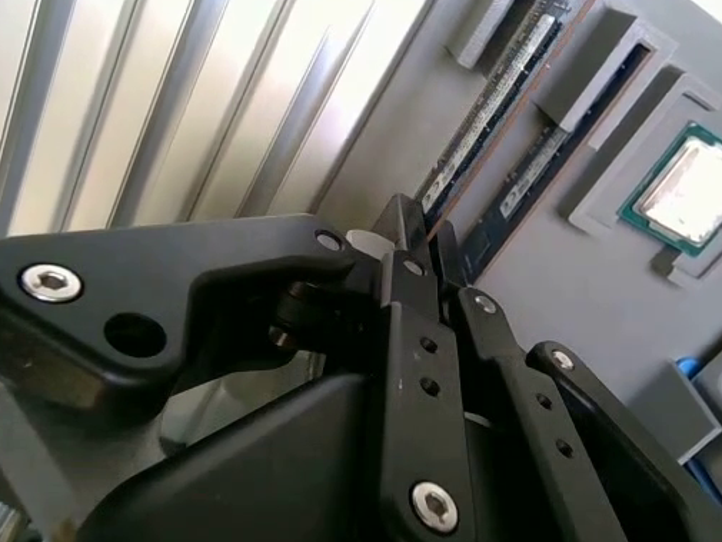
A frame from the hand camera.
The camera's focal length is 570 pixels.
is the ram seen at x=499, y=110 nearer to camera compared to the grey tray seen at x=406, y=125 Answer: yes
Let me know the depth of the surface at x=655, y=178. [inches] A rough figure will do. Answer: ~7 in
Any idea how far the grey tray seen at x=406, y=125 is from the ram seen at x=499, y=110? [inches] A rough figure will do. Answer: ~2 in
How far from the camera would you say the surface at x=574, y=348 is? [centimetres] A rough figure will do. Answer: ~23 cm
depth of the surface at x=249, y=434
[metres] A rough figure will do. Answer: ~0.07 m
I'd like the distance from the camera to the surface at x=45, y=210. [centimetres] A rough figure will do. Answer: ~21 cm
